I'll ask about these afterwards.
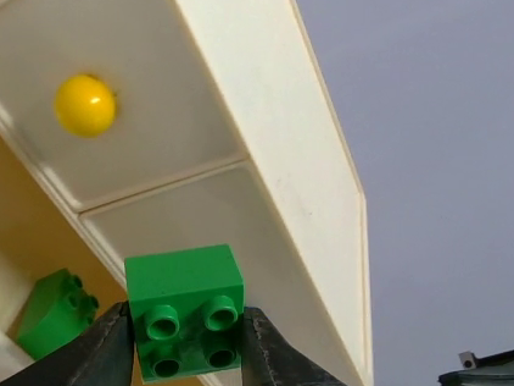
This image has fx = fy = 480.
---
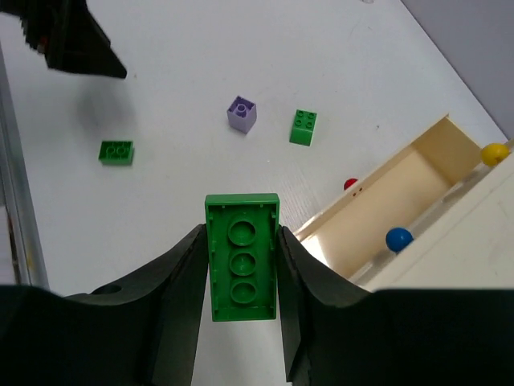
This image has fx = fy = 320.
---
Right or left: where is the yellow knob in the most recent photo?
right
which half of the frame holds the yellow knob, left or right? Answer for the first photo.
left
